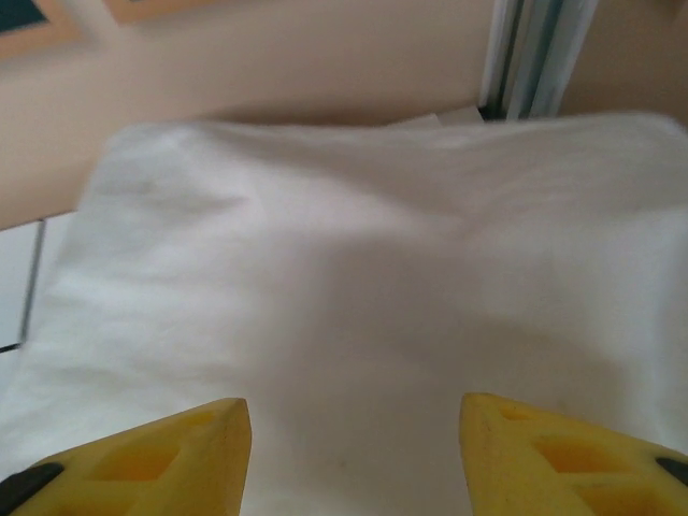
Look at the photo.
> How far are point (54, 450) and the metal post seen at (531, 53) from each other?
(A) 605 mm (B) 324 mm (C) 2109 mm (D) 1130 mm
(B)
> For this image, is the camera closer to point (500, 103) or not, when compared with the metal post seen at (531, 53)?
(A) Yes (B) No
(B)
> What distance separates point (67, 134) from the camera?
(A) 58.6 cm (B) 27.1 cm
(B)
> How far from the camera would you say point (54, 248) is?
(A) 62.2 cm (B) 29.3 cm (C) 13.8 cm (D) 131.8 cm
(B)
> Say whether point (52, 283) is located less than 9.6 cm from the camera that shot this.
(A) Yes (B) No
(B)
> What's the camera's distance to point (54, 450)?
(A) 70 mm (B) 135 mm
(B)
